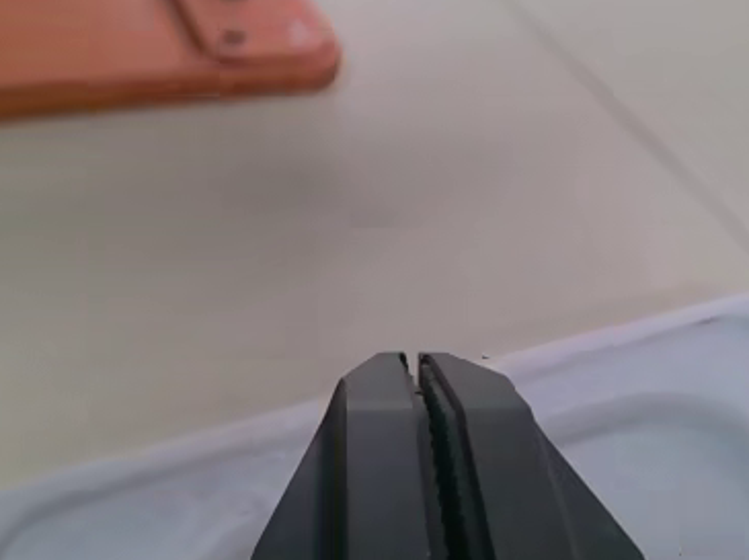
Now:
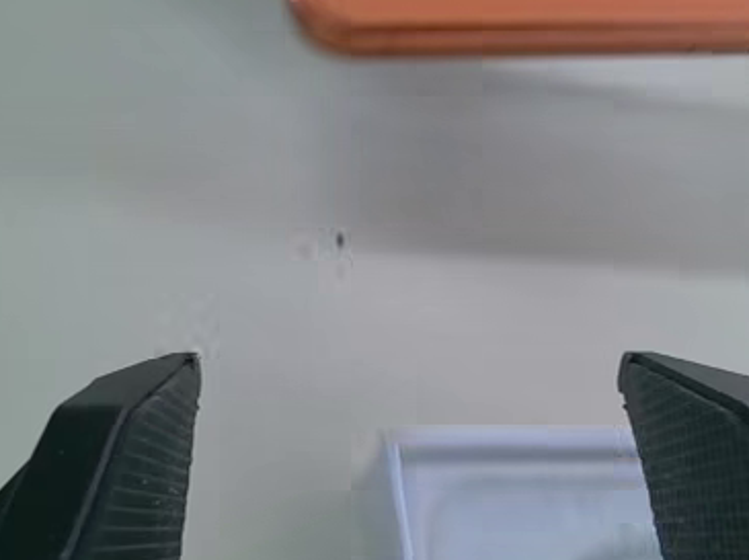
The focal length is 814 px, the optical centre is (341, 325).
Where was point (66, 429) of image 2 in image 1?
on the gripper
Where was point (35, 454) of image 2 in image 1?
on the gripper
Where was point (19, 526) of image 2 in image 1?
on the gripper
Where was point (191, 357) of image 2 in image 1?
moved
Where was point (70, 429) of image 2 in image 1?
on the gripper
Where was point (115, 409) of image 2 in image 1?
on the gripper
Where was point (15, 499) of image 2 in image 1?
on the gripper
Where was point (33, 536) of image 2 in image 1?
on the gripper
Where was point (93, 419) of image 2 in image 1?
on the gripper
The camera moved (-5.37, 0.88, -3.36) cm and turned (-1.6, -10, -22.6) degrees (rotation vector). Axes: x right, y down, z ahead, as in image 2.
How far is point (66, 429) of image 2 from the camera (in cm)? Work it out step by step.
Same point in image 1: it moves with the camera, so can't triangulate
Depth by eye ~ 7.2 cm
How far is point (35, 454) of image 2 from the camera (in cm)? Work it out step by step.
Same point in image 1: it moves with the camera, so can't triangulate
Depth by eye ~ 7.0 cm
